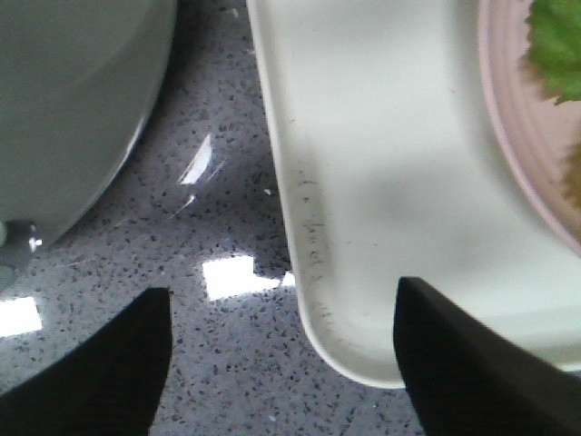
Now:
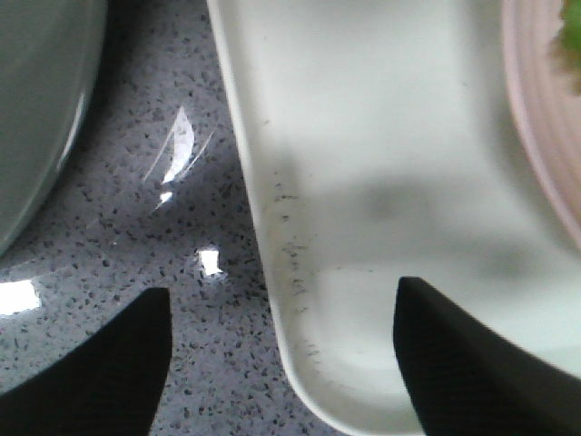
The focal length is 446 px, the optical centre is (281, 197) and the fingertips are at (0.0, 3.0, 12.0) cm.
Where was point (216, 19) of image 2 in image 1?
[257, 39]
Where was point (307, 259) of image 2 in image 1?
[323, 234]
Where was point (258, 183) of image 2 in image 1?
[285, 170]
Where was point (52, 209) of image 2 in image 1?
[111, 192]
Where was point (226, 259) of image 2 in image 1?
[255, 235]
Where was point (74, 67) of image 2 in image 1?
[145, 77]
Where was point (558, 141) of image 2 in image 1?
[528, 139]
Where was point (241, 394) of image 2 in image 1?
[263, 353]
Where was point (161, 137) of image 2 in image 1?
[205, 133]
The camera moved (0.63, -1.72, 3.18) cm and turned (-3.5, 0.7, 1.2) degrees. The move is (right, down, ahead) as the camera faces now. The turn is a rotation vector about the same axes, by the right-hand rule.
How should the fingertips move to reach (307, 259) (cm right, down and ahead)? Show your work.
Same point in image 1: (323, 234)
Lens distortion: small
Corrected for the turn = (323, 234) rotated by (3.5, -0.7, -1.2) degrees = (318, 206)
Shift in y = 206 - 259 = -53 px
Pixels from centre = 206 - 197 = 9 px
Depth = (focal length * move down - pixels from centre * move ahead) / shift = (446 * (-1.72) - 9 * 3.18) / (-53) = (-767.12 - 28.62) / (-53) = -795.74 / (-53) = 15.0 cm
Right of the camera = (x - centre x) * depth / focal length = (307 - 281) * 15.0 / 446 = 0.9 cm
Down from the camera = (y - centre y) * depth / focal length = (259 - 197) * 15.0 / 446 = 2.1 cm
Offset = (right, down, depth) - fingertips = (0.9, 2.1, 15.0) - (0.0, 3.0, 12.0) = (0.9, -0.9, 3.0) cm
If I closed now, would that point be between the fingertips? no
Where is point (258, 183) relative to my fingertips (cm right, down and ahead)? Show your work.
Same point in image 1: (285, 170)
Lens distortion: small
Corrected for the turn = (285, 170) rotated by (3.5, -0.7, -1.2) degrees = (279, 143)
Shift in y = 143 - 183 = -40 px
Pixels from centre = 143 - 197 = -54 px
Depth = (focal length * move down - pixels from centre * move ahead) / shift = (446 * (-1.72) - (-54) * 3.18) / (-40) = (-767.12 - (-171.72)) / (-40) = -595.4 / (-40) = 14.9 cm
Right of the camera = (x - centre x) * depth / focal length = (258 - 281) * 14.9 / 446 = -0.8 cm
Down from the camera = (y - centre y) * depth / focal length = (183 - 197) * 14.9 / 446 = -0.5 cm
Offset = (right, down, depth) - fingertips = (-0.8, -0.5, 14.9) - (0.0, 3.0, 12.0) = (-0.8, -3.5, 2.9) cm
If I closed now, would that point be between the fingertips? no
